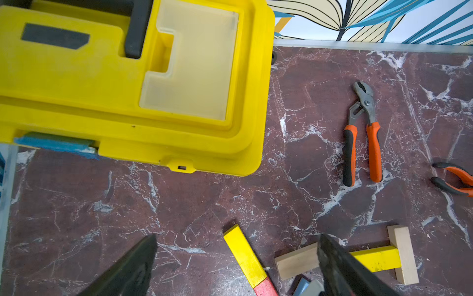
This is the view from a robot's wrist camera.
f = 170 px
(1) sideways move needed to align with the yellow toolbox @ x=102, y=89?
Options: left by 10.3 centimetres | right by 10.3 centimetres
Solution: left by 10.3 centimetres
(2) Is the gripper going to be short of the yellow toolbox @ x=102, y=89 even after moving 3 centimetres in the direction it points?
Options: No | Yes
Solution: Yes
